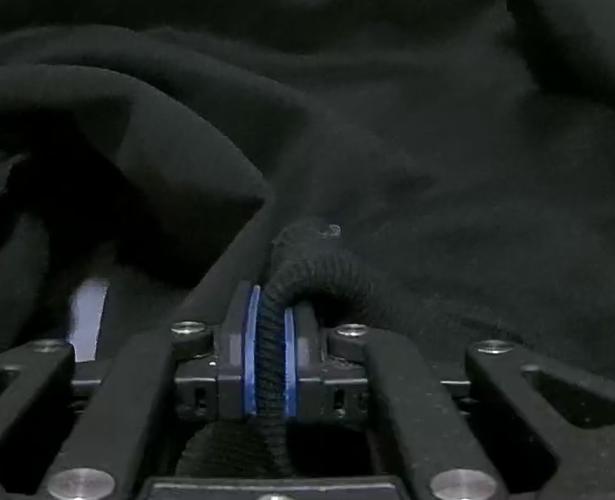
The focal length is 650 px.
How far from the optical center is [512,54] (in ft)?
1.39

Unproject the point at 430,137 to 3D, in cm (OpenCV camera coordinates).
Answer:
(7.2, -6.4, 37.1)

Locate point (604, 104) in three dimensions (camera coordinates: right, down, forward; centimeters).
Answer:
(19.2, -8.7, 37.8)

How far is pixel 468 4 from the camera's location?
1.385 ft

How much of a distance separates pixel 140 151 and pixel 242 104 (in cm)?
7.4

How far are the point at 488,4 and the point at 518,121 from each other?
9.8 centimetres

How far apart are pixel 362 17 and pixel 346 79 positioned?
47 mm

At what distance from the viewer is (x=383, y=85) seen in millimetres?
398

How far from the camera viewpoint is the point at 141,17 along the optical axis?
0.35m

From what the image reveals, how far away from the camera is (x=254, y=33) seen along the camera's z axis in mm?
384

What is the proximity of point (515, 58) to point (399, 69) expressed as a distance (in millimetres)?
88

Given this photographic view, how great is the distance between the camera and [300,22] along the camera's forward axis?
0.39m

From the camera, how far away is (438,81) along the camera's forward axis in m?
0.41

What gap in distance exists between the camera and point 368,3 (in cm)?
40.3

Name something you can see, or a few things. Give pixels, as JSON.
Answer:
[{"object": "black sweater", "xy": [344, 106]}]
